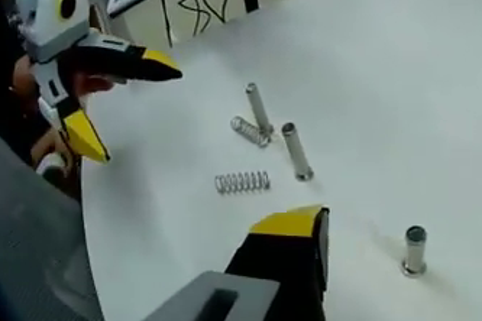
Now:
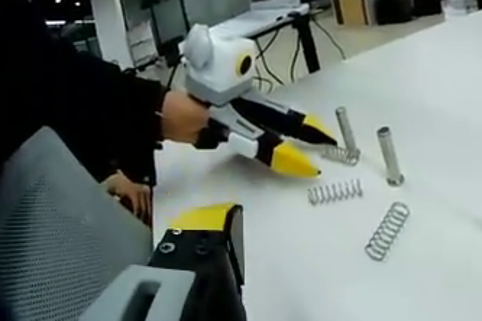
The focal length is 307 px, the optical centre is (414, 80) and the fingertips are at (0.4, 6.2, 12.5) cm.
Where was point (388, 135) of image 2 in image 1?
[294, 133]
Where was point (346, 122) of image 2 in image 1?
[259, 100]
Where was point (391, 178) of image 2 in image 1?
[299, 172]
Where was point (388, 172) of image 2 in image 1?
[296, 167]
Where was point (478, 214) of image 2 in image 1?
[383, 229]
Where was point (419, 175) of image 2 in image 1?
[329, 170]
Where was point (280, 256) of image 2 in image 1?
[183, 253]
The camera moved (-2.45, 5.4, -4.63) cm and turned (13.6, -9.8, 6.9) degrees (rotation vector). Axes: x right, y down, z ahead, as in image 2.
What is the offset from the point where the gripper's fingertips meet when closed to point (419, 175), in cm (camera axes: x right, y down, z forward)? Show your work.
Same point in image 1: (329, 170)
Lens distortion: small
Without the rotation = (329, 170) rotated by (-13.6, 9.8, -6.9) degrees = (394, 260)
Parallax in y = 260 - 175 = 85 px
Pixels from centre = 260 - 80 = 180 px
Depth = (focal length * move down - pixels from centre * move ahead) / parallax = (307 * 5.4 - 180 * (-4.63)) / 85 = (1657.8 - (-833.4)) / 85 = 2491.2 / 85 = 29.3 cm
Right of the camera ≈ 0.4 cm
Down from the camera ≈ 9.4 cm
From the fingertips = (right, down, depth) - fingertips = (0.4, 9.4, 29.3) - (0.4, 6.2, 12.5) = (0.0, 3.2, 16.8) cm
Between the fingers? no
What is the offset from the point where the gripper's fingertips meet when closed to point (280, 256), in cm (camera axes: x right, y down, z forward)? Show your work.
Same point in image 1: (183, 253)
Lens distortion: too large to triangulate
Depth ≈ 20.2 cm
Right of the camera ≈ -10.9 cm
Down from the camera ≈ 14.3 cm
From the fingertips = (right, down, depth) - fingertips = (-10.9, 14.3, 20.2) - (0.4, 6.2, 12.5) = (-11.3, 8.1, 7.7) cm
Between the fingers? no
